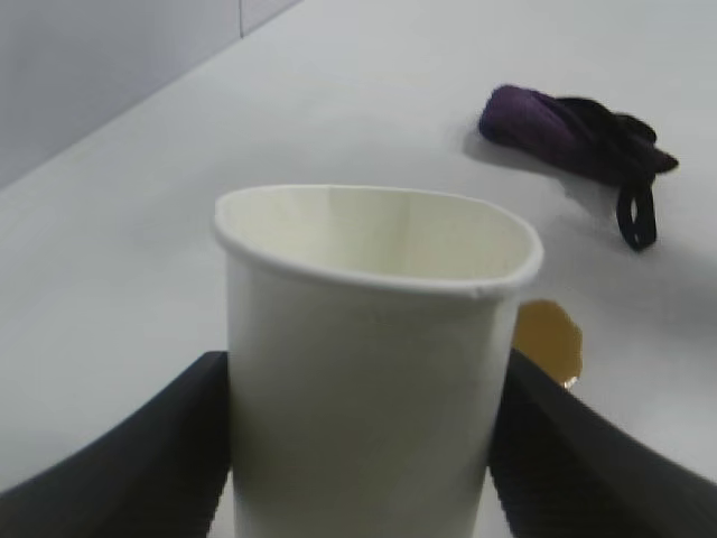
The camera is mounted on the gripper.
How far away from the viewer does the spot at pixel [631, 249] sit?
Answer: 29.8 cm
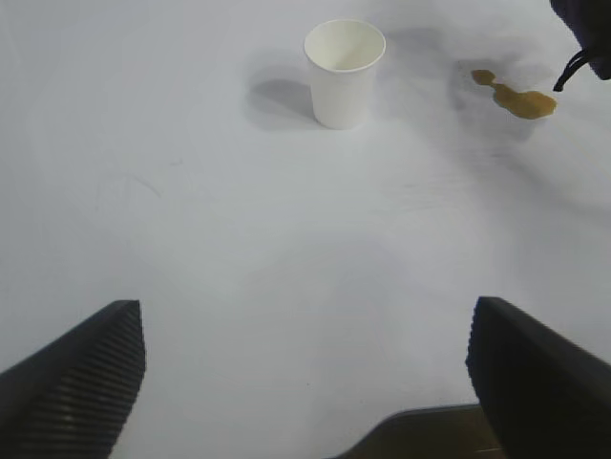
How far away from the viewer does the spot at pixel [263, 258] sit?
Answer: 41.5 cm
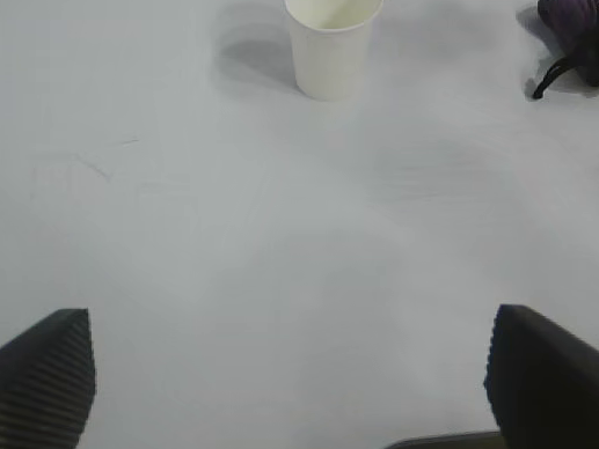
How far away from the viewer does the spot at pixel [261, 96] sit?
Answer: 49.8 cm
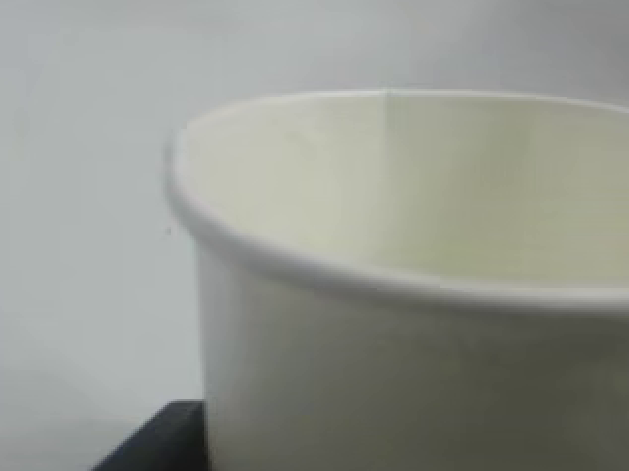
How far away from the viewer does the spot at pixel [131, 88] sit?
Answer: 26.2 cm
